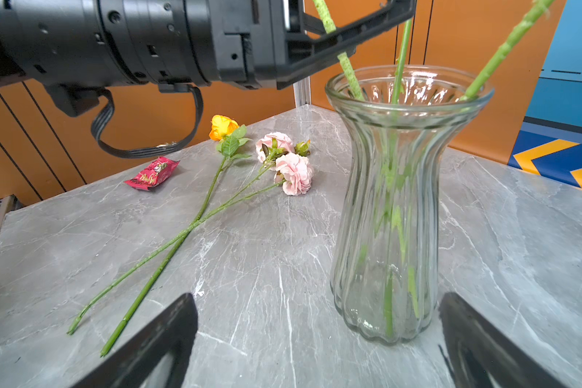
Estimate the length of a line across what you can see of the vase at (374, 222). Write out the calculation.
Real span ≈ 22.1 cm
Edge pixels: (348, 325), (415, 66)
Span in the image = √((415 - 348)² + (325 - 66)²) = 268 px
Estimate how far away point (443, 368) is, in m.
0.212
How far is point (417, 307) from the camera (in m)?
0.204
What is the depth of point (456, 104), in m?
0.119
